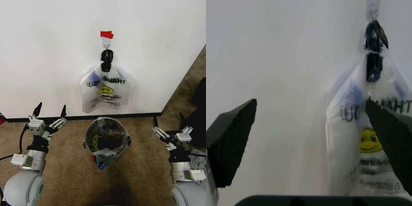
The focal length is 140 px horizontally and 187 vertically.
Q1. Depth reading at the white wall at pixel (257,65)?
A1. 34.9 centimetres

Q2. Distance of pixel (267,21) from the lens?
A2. 33.7 centimetres

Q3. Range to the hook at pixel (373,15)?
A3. 39.5 centimetres

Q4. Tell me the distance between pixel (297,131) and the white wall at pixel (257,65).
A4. 17.8 centimetres

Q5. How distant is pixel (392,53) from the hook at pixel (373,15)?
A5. 10.7 centimetres

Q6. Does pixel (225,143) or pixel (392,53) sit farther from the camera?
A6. pixel (392,53)

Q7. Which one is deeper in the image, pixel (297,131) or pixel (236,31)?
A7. pixel (297,131)

